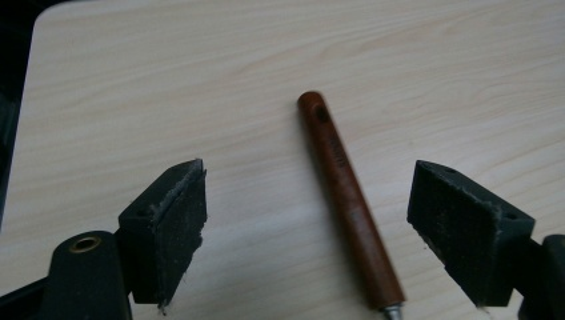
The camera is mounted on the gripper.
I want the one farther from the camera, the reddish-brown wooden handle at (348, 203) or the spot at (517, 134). That would be the spot at (517, 134).
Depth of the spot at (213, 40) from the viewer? 22.0 cm from the camera.
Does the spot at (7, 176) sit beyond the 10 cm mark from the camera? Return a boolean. True
